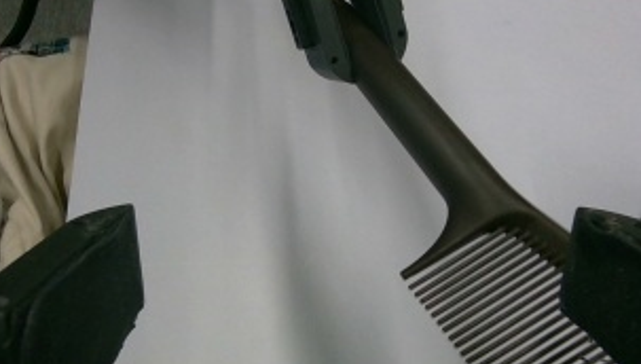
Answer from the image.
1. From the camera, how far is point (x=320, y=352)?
21.5 cm
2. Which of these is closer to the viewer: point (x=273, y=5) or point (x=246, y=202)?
Point (x=246, y=202)
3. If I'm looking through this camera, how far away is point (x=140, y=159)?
24.5 cm
